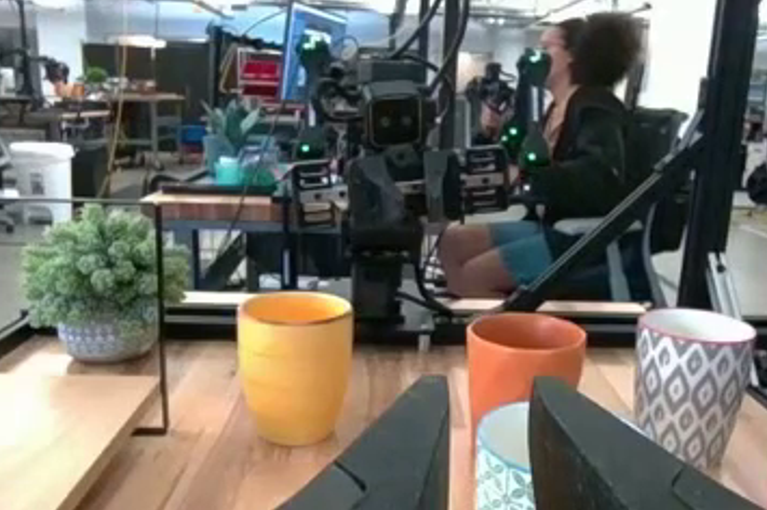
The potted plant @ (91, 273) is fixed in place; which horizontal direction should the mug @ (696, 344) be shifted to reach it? Left
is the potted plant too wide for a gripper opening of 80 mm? Yes
